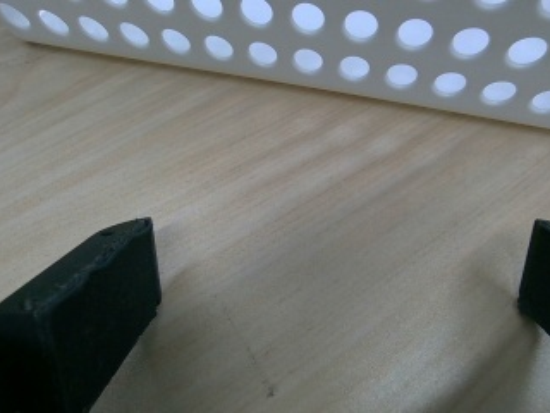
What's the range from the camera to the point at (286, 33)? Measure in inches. I'd estimate 4.1 in.
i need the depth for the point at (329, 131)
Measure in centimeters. It's roughly 12.0 cm from the lens.
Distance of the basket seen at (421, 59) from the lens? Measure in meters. About 0.100 m from the camera.
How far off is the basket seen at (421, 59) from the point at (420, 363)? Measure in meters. That's roughly 0.080 m.
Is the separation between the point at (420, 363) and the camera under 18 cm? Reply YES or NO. YES
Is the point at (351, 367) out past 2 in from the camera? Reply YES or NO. YES
